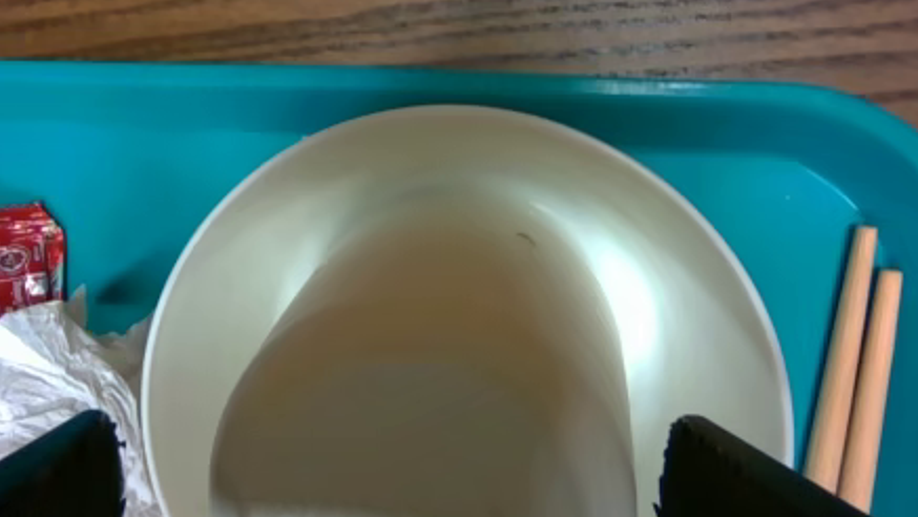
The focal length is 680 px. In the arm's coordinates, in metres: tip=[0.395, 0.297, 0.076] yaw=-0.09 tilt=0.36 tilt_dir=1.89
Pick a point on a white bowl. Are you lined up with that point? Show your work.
White bowl: at (456, 349)
Going straight down, the gripper lands at: (387, 451)
Gap right in the picture ≈ 0.010 m
Gap up in the picture ≈ 0.018 m
Picture right, in the arm's axes = (cos(yaw), sin(yaw)) = (cos(-0.09), sin(-0.09)) = (0.996, -0.090)
Picture up, in the arm's axes = (-sin(yaw), cos(yaw)) = (0.090, 0.996)
Move = gap right × picture right + gap up × picture up = 0.010 × (0.996, -0.090) + 0.018 × (0.090, 0.996) = (0.012, 0.017) m
Target = tip + move = (0.395, 0.297) + (0.012, 0.017) = (0.407, 0.314) m
Distance to move = √(0.012² + 0.017²) = 0.021 m
Lined up (within 0.02 m)? 0.021 ≥ 0.02, so no
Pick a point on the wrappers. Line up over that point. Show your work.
Wrappers: at (38, 383)
Going straight down, the gripper lands at: (387, 451)
Gap right in the picture ≈ -0.076 m
Gap up in the picture ≈ -0.006 m, ignoring height (the point only appears above the landing spot because of the viewpoint)
Picture right, in the arm's axes = (cos(yaw), sin(yaw)) = (cos(-0.09), sin(-0.09)) = (0.996, -0.090)
Picture up, in the arm's axes = (-sin(yaw), cos(yaw)) = (0.090, 0.996)
Move = gap right × picture right + gap up × picture up = -0.076 × (0.996, -0.090) + (-0.006) × (0.090, 0.996) = (-0.076, 0.001) m
Target = tip + move = (0.395, 0.297) + (-0.076, 0.001) = (0.319, 0.298) m
Distance to move = √((-0.076)² + 0.001²) = 0.076 m
Lined up before moving (within 0.02 m)? 0.076 ≥ 0.02, so no
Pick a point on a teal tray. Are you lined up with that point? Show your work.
Teal tray: at (143, 120)
Going straight down, the gripper lands at: (387, 451)
Gap right in the picture ≈ -0.078 m
Gap up in the picture ≈ 0.047 m
Picture right, in the arm's axes = (cos(yaw), sin(yaw)) = (cos(-0.09), sin(-0.09)) = (0.996, -0.090)
Picture up, in the arm's axes = (-sin(yaw), cos(yaw)) = (0.090, 0.996)
Move = gap right × picture right + gap up × picture up = -0.078 × (0.996, -0.090) + 0.047 × (0.090, 0.996) = (-0.073, 0.054) m
Target = tip + move = (0.395, 0.297) + (-0.073, 0.054) = (0.322, 0.351) m
Distance to move = √((-0.073)² + 0.054²) = 0.091 m
Lined up (within 0.02 m)? 0.091 ≥ 0.02, so no
